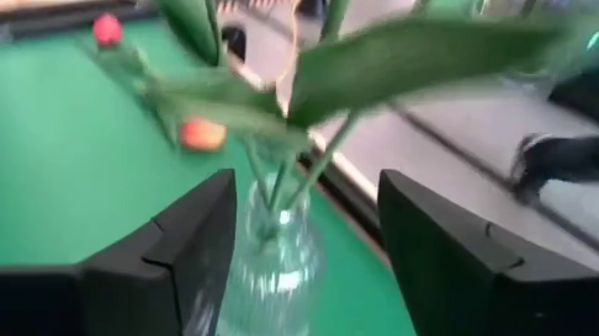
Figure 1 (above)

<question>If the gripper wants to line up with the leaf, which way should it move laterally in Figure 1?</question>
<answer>right</answer>
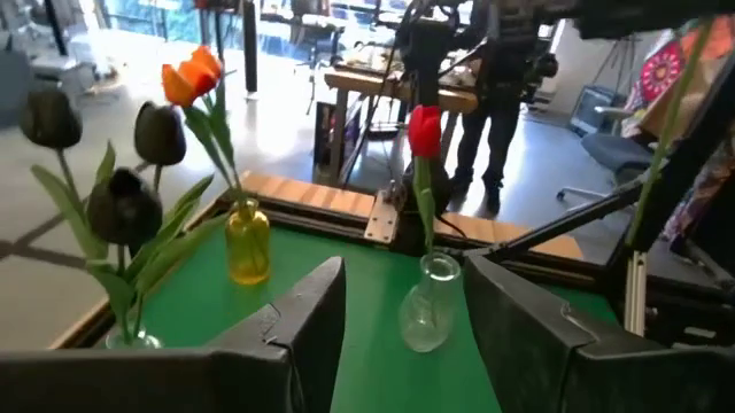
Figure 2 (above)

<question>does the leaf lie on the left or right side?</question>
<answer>left</answer>
